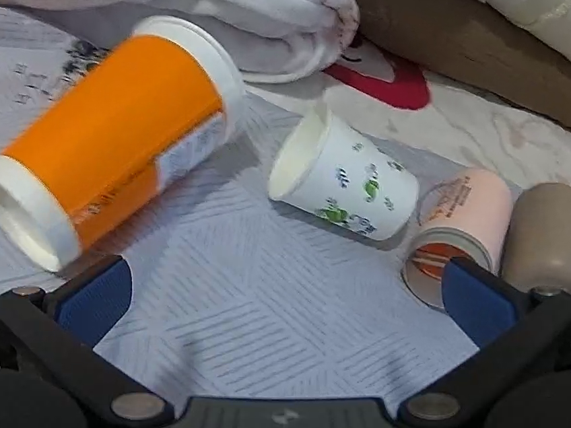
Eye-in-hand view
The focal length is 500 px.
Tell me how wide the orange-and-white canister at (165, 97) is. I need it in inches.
2.7 inches.

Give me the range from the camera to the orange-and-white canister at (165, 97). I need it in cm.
24.3 centimetres.

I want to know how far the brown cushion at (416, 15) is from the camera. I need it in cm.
49.9 centimetres.

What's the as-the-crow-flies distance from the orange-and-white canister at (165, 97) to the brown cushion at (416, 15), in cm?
34.2 centimetres.

